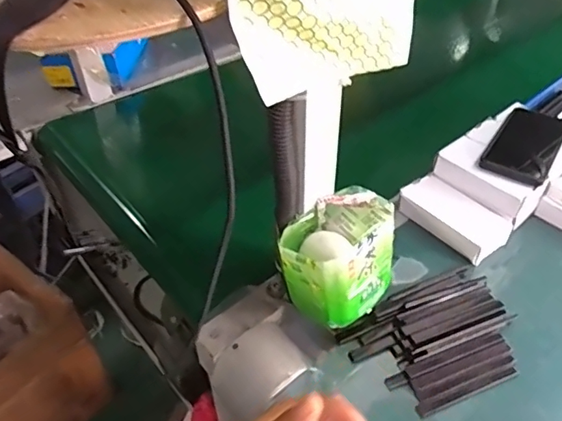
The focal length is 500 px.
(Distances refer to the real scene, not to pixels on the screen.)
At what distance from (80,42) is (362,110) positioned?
5.876 feet

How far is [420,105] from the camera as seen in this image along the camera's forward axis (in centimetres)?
203.0

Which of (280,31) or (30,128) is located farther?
(30,128)

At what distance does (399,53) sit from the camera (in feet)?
1.31

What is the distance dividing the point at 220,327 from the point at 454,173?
0.36 metres

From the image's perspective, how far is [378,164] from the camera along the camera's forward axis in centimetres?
216.5

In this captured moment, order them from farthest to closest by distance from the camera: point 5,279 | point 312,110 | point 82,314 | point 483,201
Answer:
point 82,314
point 5,279
point 483,201
point 312,110

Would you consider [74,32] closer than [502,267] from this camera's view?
Yes

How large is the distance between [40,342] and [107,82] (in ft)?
1.80

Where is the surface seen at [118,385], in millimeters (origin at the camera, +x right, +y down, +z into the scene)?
(-421, 453, 1288)

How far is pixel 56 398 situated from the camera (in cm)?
107.6

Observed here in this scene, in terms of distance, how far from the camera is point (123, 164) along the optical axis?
3.357ft

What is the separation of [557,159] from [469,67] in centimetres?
144.1

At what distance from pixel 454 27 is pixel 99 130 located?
1418mm

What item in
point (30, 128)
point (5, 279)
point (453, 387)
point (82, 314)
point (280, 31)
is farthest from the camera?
point (82, 314)

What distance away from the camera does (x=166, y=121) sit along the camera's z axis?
101.4cm

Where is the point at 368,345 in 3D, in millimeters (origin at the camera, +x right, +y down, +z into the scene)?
(90, 139, 511)

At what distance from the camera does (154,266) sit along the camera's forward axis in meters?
1.09

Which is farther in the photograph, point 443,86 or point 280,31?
point 443,86

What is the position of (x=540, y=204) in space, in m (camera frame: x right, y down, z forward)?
(0.334, -0.007, 0.641)

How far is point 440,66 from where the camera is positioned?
1.94m

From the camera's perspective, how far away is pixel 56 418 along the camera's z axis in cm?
110.1

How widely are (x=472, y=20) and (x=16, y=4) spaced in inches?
72.75
